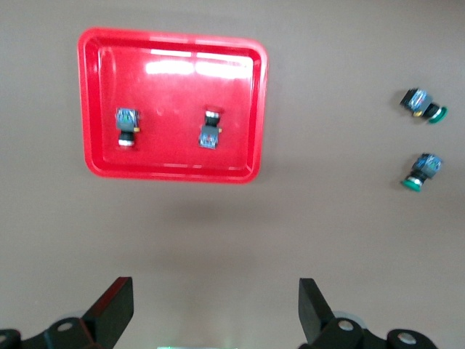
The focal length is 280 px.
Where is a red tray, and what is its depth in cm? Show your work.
Pixel: (165, 75)
Endpoints: (81, 101), (263, 111)
Span in the image = √((263 − 81)² + (111 − 101)²) = 182 px
True span ≈ 33.0 cm
Depth = focal length × true span ÷ span in the image = 280 × 33.0 ÷ 182 = 50.8 cm
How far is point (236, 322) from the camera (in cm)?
66.8
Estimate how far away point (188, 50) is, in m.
0.510
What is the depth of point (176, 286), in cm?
63.4
